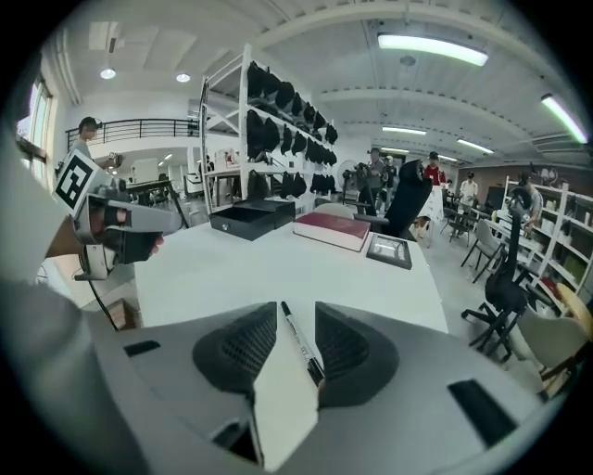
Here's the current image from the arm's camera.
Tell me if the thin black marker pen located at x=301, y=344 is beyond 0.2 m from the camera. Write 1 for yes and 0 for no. 0
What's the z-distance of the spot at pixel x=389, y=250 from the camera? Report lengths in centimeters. Approximately 33.1 cm.
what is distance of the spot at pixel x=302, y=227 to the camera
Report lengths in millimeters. Around 428 mm.
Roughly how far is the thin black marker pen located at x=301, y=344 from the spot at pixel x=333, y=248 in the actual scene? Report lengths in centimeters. roughly 26.4 cm
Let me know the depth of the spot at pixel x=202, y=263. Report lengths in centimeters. Maybe 29.1 cm.
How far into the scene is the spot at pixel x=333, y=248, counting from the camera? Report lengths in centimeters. Estimated at 37.0 cm.
